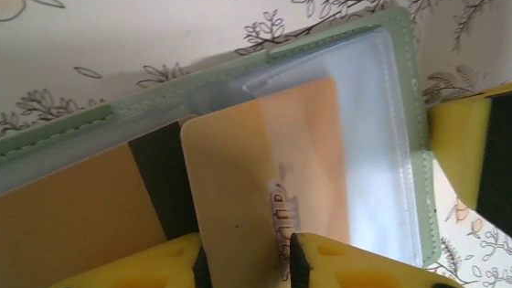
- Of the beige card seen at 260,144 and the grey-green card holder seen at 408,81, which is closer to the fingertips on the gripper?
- the beige card
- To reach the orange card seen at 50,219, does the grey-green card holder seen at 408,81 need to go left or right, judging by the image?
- left
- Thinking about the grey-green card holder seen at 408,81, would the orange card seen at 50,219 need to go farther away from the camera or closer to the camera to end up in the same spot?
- farther
